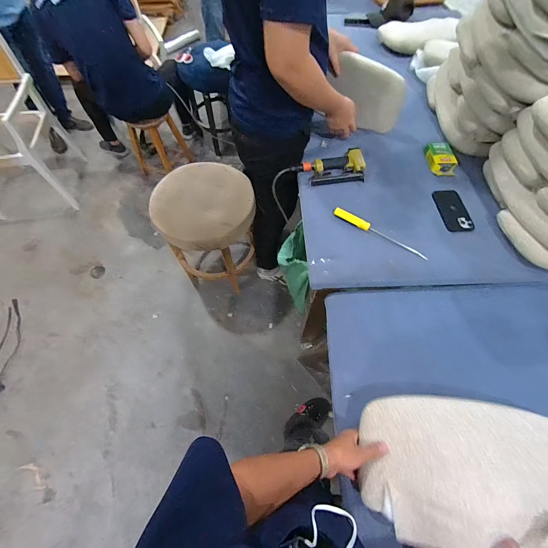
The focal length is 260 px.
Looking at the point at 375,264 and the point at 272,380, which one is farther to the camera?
the point at 272,380

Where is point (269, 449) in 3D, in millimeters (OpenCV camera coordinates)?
(-20, 797, 1202)

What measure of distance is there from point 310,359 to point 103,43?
1.948 metres

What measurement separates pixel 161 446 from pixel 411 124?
175.9 centimetres

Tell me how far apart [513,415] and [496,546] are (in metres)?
0.219

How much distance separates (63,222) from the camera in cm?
180.9

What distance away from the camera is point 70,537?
3.538ft

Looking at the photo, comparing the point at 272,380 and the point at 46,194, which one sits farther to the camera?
the point at 46,194

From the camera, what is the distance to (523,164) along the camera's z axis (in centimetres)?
73.8

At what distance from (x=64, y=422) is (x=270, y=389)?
1.005 metres

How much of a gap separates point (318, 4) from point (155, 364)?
1.589 m

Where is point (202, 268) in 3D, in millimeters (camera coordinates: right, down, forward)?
(-454, -37, 1668)

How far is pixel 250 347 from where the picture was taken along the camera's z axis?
56.60 inches

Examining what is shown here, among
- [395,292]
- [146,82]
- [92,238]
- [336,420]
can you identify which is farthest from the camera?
[92,238]

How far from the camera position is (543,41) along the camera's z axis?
708mm

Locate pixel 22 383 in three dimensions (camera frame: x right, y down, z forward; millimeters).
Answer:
(-1282, 556, 1346)

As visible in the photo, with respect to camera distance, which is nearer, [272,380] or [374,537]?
[374,537]

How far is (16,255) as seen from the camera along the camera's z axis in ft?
5.752

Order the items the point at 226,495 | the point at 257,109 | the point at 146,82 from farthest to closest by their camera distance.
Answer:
the point at 146,82 > the point at 257,109 > the point at 226,495

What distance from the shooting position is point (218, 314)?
1520 mm

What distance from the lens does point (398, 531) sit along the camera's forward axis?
0.466 metres

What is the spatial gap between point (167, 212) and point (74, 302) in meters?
0.960

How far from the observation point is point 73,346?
1.424 meters
